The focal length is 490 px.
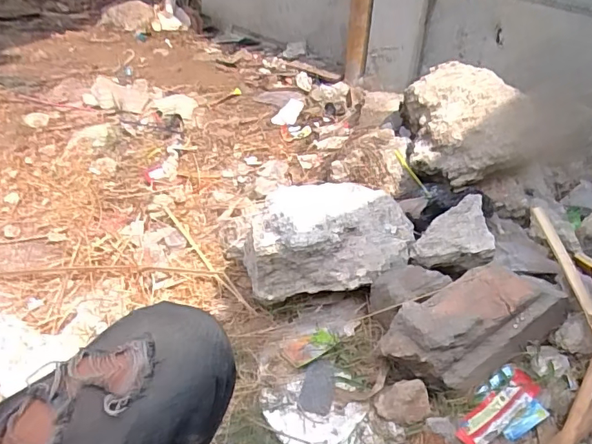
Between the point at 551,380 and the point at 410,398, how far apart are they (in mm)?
266

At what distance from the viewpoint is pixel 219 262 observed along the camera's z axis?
3.771ft

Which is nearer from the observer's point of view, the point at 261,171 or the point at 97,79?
the point at 261,171

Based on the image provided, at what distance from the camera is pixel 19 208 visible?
4.133ft

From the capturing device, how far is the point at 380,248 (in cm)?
100.4

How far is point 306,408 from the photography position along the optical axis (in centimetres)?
87.2

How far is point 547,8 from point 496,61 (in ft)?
0.652

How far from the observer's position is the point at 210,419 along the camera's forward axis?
43.4 cm

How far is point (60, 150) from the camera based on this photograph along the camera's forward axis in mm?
1419

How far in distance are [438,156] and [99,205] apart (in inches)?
33.61

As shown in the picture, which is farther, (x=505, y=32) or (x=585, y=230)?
(x=505, y=32)

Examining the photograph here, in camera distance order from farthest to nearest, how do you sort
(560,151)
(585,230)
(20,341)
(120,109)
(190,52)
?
(190,52), (120,109), (560,151), (585,230), (20,341)

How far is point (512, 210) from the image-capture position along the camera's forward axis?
46.65 inches

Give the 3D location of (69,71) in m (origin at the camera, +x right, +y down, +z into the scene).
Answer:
(-0.759, -0.507, 1.762)

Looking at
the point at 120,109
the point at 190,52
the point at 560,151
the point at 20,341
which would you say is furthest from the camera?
the point at 190,52

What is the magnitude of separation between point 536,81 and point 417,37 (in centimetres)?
40.3

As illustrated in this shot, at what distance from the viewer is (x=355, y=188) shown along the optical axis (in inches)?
43.54

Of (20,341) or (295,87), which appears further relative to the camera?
(295,87)

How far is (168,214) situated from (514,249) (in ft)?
2.692

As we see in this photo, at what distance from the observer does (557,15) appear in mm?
1279

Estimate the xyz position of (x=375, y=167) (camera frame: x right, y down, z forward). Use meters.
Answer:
(0.206, -0.139, 1.247)

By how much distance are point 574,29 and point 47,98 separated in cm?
154.5

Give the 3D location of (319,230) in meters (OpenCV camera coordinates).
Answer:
(0.047, 0.016, 0.930)
